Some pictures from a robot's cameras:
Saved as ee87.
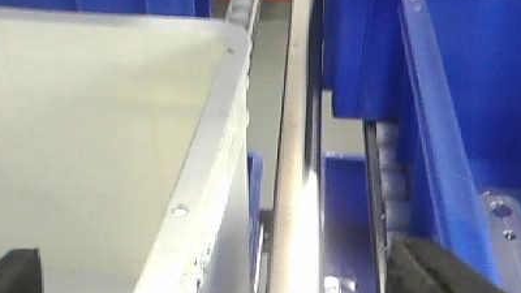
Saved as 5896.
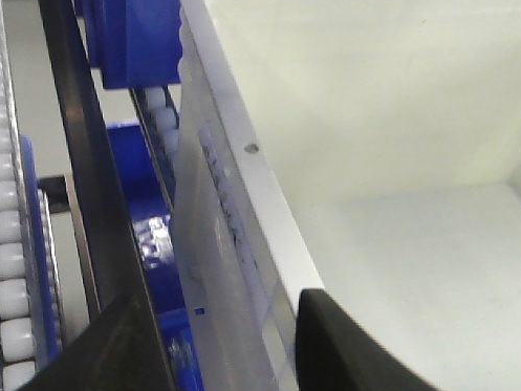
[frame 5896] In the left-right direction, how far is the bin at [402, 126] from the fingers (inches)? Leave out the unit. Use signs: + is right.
+6.2
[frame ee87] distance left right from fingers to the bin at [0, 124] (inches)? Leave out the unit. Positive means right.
-5.6
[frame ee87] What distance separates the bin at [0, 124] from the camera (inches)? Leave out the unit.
16.9
